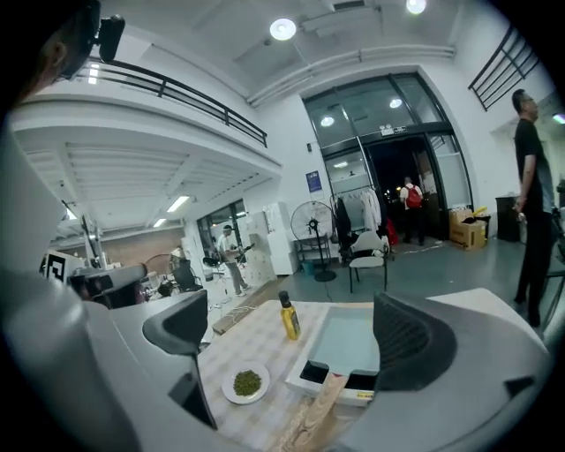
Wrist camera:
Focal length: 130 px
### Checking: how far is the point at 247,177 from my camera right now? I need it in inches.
Estimated at 144.4 in.

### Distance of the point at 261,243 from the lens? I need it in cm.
The depth is 336.9 cm.

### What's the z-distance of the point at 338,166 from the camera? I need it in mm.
Maybe 3056 mm.

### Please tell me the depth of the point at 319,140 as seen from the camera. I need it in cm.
309.6 cm.

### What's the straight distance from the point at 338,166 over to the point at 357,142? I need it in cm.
~74.6 cm

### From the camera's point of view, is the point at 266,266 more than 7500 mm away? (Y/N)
N

